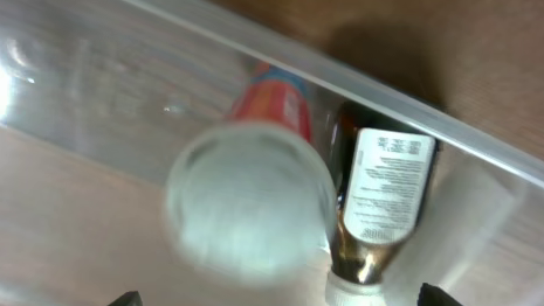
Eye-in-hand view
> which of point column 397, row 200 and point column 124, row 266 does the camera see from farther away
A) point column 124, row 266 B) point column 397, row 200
A
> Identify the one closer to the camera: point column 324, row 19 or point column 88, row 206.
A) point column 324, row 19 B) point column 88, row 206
A
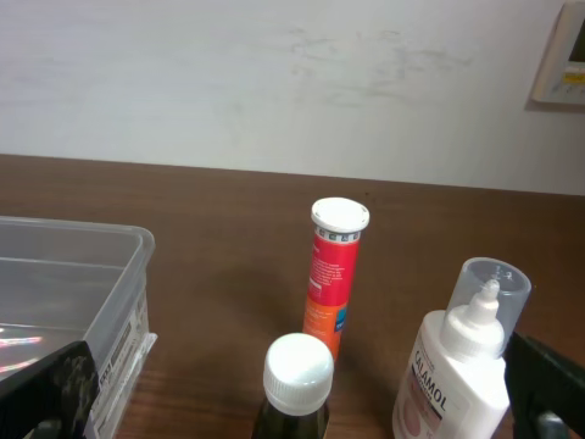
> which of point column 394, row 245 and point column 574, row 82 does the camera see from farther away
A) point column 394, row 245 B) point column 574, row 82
B
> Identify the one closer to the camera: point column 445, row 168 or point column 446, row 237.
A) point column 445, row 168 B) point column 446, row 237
B
